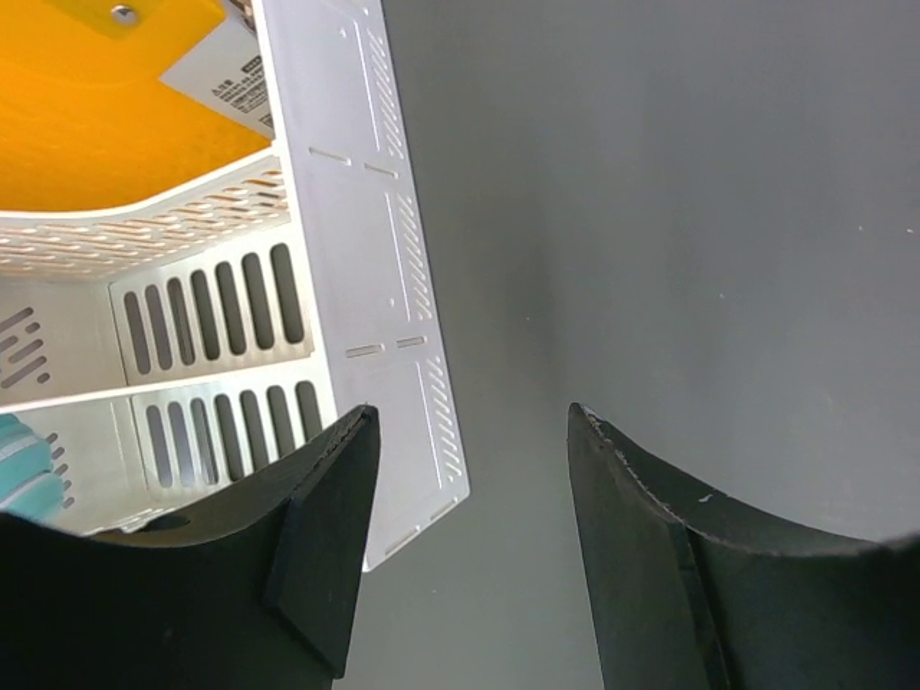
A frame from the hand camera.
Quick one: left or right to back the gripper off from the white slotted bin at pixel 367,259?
right
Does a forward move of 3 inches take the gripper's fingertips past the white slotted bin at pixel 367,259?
no
